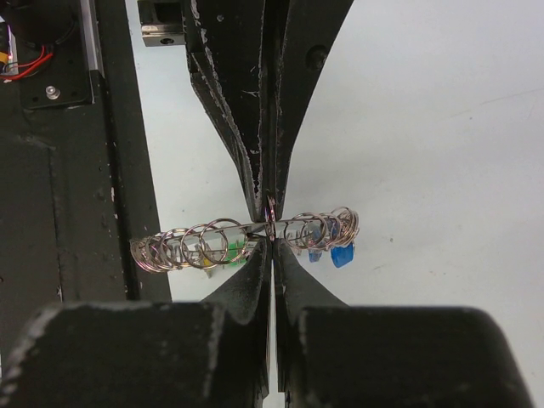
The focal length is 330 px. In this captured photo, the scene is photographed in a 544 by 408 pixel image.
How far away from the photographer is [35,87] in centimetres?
36.8

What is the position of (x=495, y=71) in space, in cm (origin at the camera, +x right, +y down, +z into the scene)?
(29.6, -18.1, 44.4)

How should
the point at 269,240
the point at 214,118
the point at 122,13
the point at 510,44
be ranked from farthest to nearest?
the point at 510,44, the point at 122,13, the point at 214,118, the point at 269,240

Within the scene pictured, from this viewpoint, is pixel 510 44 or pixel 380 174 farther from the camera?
pixel 510 44

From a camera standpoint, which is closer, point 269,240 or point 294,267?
point 294,267

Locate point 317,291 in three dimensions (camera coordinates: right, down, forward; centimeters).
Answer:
(1.1, 2.2, 8.5)

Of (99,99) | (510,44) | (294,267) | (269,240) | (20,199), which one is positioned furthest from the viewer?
(510,44)

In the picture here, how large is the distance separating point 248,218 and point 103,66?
25.3cm

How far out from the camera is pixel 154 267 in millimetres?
187

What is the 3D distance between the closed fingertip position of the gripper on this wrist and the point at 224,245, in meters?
0.036

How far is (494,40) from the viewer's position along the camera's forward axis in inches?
17.89

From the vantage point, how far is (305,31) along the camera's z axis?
0.344ft

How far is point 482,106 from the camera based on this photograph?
43.1cm

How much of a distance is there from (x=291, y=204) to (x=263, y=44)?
0.893 ft

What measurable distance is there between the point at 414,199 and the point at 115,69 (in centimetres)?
39.0

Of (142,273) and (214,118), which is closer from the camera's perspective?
(214,118)

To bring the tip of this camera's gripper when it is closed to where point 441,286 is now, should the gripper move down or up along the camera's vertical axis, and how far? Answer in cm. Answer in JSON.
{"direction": "down", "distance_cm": 7.6}

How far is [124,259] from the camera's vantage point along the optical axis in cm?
34.7

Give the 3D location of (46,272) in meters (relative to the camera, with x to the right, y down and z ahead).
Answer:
(-0.232, 0.067, 0.332)

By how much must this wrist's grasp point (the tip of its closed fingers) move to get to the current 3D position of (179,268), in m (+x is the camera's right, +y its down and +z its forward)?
(-0.050, 0.017, 0.029)

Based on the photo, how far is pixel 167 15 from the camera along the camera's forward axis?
0.141 metres

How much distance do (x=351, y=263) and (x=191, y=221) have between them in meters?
0.183

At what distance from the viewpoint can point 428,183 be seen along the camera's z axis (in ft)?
1.318

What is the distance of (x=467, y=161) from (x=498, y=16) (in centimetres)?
23.0

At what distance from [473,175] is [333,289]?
228 mm

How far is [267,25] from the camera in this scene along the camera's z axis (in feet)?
0.356

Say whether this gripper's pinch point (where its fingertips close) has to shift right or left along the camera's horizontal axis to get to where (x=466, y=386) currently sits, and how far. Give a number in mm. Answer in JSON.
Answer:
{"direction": "right", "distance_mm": 18}
